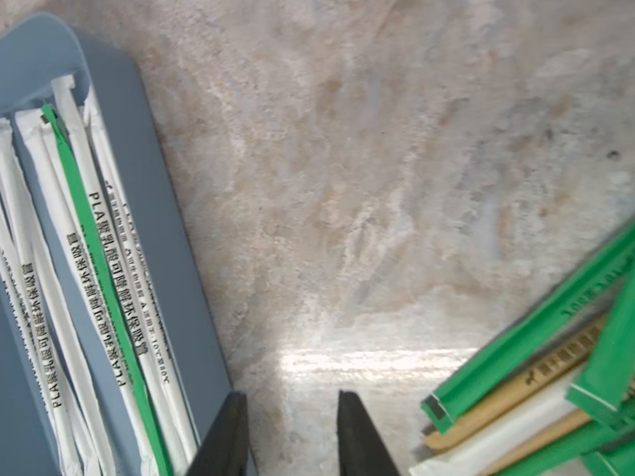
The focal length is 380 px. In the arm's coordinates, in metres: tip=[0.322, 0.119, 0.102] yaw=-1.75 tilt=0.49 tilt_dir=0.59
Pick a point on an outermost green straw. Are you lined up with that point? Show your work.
Outermost green straw: pixel (569, 449)
Going straight down, the gripper lands at: (375, 291)
Offset right in the image ≈ 0.079 m
Offset up in the image ≈ -0.051 m
Image right, in the arm's axes = (cos(yaw), sin(yaw)) = (cos(-1.75), sin(-1.75)) = (-0.178, -0.984)
Image up, in the arm's axes = (-sin(yaw), cos(yaw)) = (0.984, -0.178)
Move = offset right × image right + offset up × image up = 0.079 × (-0.178, -0.984) + (-0.051) × (0.984, -0.178) = (-0.064, -0.069) m
New position = tip + move = (0.322, 0.119) + (-0.064, -0.069) = (0.258, 0.050) m
Length of the move = √((-0.064)² + (-0.069)²) = 0.094 m
Lined up (within 0.02 m)? 0.094 ≥ 0.02, so no
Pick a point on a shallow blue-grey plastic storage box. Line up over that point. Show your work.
Shallow blue-grey plastic storage box: pixel (2, 81)
Going straight down, the gripper lands at: (375, 291)
Offset right in the image ≈ -0.208 m
Offset up in the image ≈ 0.093 m
Image right, in the arm's axes = (cos(yaw), sin(yaw)) = (cos(-1.75), sin(-1.75)) = (-0.178, -0.984)
Image up, in the arm's axes = (-sin(yaw), cos(yaw)) = (0.984, -0.178)
Move = offset right × image right + offset up × image up = -0.208 × (-0.178, -0.984) + 0.093 × (0.984, -0.178) = (0.129, 0.188) m
New position = tip + move = (0.322, 0.119) + (0.129, 0.188) = (0.451, 0.307) m
Length of the move = √(0.129² + 0.188²) = 0.228 m
Lined up to begin with (within 0.02 m)? 0.228 ≥ 0.02, so no
